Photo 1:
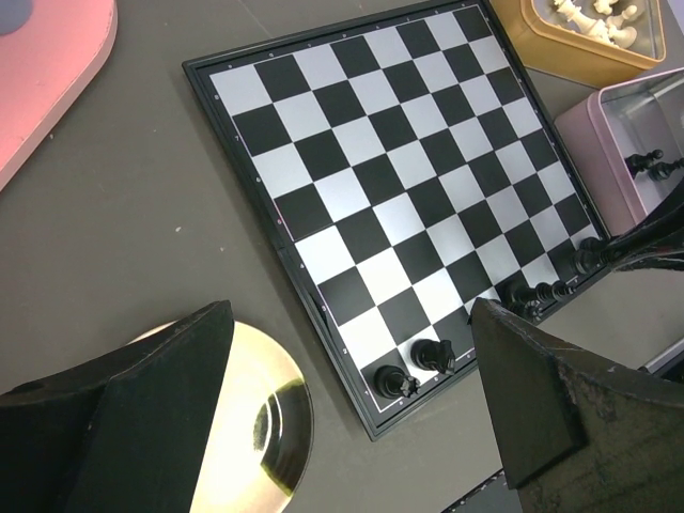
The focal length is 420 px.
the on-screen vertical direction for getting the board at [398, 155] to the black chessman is down
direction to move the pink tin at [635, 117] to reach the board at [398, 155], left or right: left
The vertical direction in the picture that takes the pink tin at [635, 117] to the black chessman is down.
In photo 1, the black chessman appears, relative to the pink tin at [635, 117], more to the left.
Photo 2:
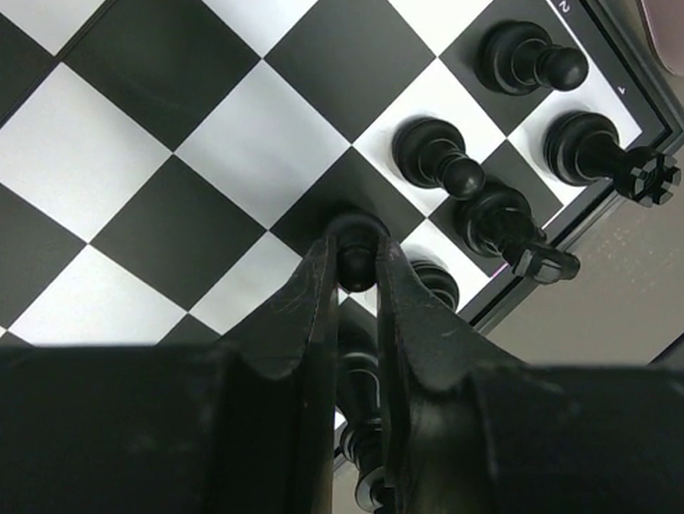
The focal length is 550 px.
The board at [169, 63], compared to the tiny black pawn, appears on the left side in the image.
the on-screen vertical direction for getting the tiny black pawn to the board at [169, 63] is up
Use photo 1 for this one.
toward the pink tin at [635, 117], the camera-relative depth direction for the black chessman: farther
